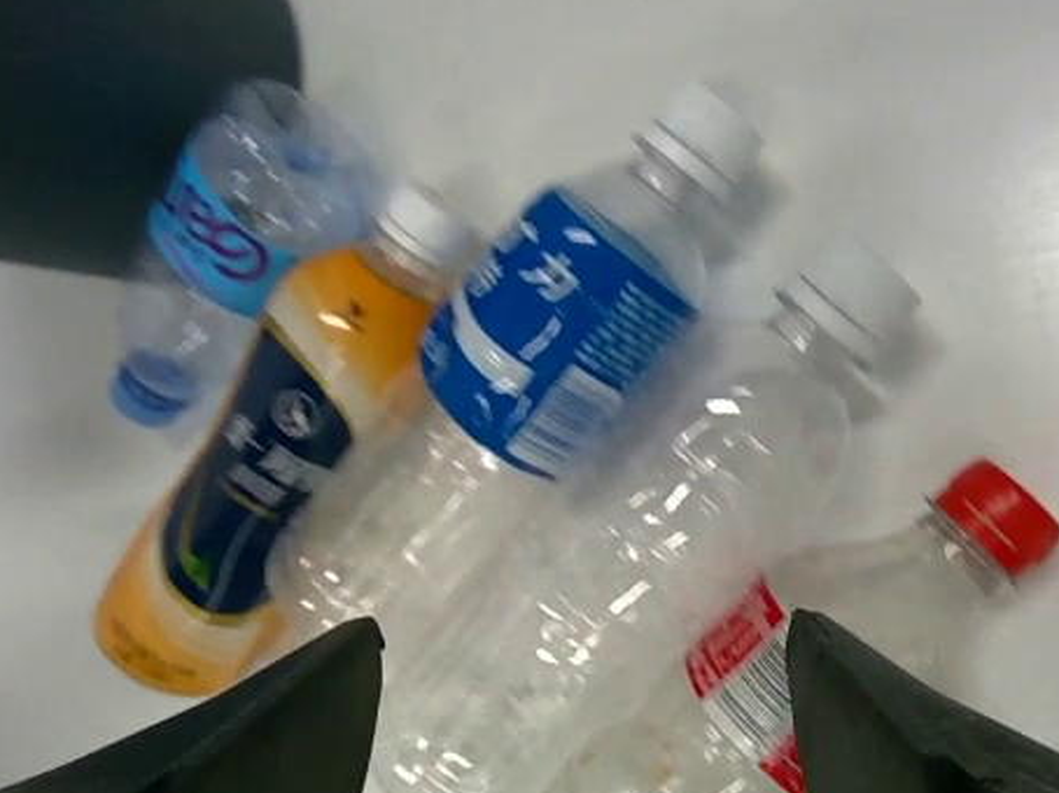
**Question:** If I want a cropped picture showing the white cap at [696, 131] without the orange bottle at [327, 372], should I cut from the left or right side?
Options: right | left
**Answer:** left

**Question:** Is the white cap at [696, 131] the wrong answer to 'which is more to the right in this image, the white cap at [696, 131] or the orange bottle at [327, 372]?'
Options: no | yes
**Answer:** no

